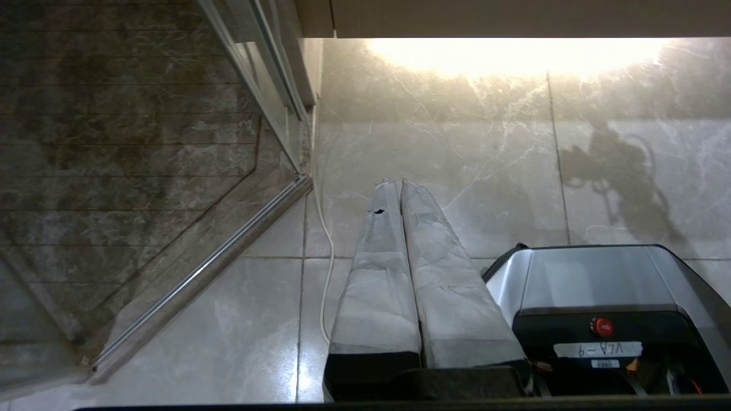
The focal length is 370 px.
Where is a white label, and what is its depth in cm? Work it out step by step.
Location: (618, 349)
Edge pixels: (554, 350), (642, 349)
Size in the image = √((642 − 554)² + (350 − 349)²) = 88 px
Real size ≈ 12.7 cm
Depth = focal length × real size ÷ size in the image = 370 × 12.7 ÷ 88 = 53.4 cm
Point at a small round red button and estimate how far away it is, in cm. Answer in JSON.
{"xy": [602, 327], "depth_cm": 53.6}
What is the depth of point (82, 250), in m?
0.801
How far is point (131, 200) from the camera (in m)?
0.824
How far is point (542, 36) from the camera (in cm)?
68.4
